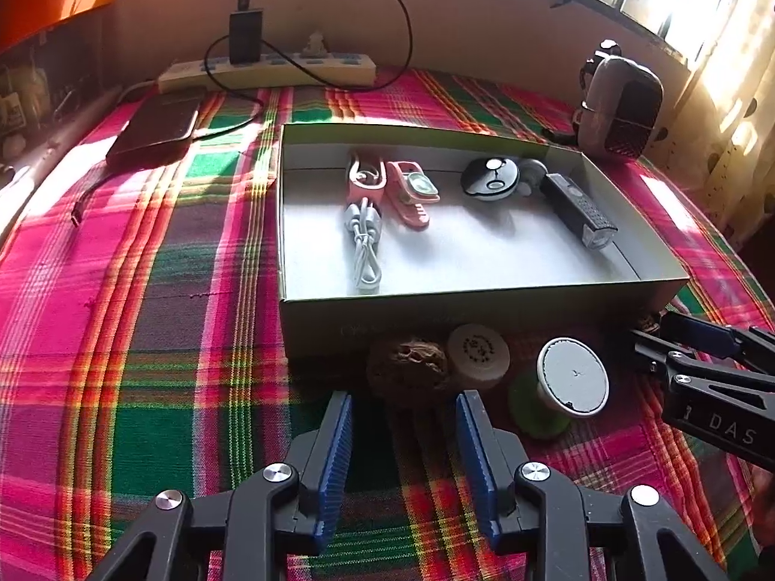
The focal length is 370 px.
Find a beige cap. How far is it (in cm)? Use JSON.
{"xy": [479, 356], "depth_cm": 14.0}
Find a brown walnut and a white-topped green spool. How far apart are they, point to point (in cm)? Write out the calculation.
Brown walnut: pixel (408, 371), depth ≈ 12.4 cm
White-topped green spool: pixel (572, 383), depth ≈ 12.5 cm
Gap across the image ≈ 6.1 cm
Depth gap = 12.5 - 12.4 = 0.1 cm
Distance = sqrt(gap across the image^2 + depth gap^2) = sqrt(6.1^2 + 0.1^2) = 6.1 cm
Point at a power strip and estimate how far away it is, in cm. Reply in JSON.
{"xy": [266, 71], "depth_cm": 32.5}
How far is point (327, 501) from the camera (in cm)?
7.4
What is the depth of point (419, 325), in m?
0.15
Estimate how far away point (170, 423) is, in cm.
11.7
